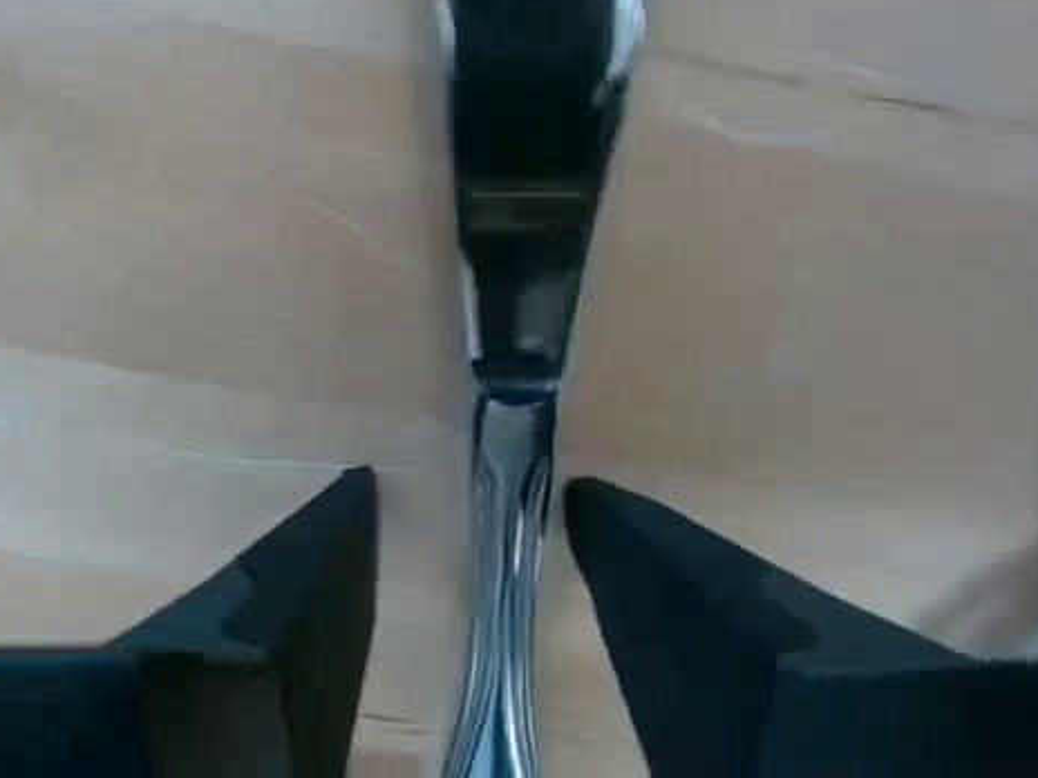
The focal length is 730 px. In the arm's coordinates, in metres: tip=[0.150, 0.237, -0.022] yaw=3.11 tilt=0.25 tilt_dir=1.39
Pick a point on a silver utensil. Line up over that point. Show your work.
Silver utensil: at (513, 309)
Going straight down, the gripper lands at: (488, 501)
Error right in the image ≈ 0.001 m
Error up in the image ≈ 0.036 m
Image right, in the arm's axes = (cos(yaw), sin(yaw)) = (cos(3.11), sin(3.11)) = (-1.000, 0.032)
Image up, in the arm's axes = (-sin(yaw), cos(yaw)) = (-0.032, -1.000)
Move = error right * image right + error up * image up = 0.001 * (-1.000, 0.032) + 0.036 * (-0.032, -1.000) = (-0.002, -0.036) m
New position = tip + move = (0.150, 0.237) + (-0.002, -0.036) = (0.148, 0.201) m
Distance to move = sqrt((-0.002)^2 + (-0.036)^2) = 0.036 m
Lined up before moving (within 0.02 m)? 0.036 >= 0.02, so no
